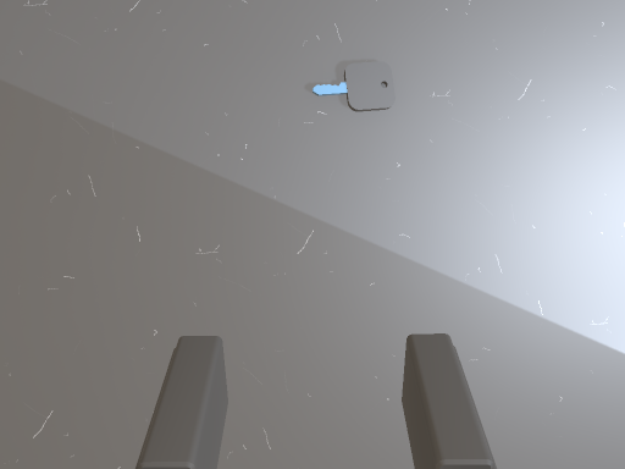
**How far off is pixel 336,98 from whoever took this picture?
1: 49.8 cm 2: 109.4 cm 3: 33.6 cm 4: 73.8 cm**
3

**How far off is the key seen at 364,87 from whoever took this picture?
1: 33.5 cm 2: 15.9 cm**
1

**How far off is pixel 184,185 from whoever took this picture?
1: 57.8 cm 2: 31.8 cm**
2

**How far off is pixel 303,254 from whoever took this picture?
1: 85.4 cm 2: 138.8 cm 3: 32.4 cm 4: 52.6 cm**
3

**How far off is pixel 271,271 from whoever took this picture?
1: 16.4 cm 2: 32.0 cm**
2

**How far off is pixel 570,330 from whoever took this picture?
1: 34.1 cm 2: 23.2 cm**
1

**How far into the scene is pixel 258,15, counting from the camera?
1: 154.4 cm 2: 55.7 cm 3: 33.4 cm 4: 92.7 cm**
3

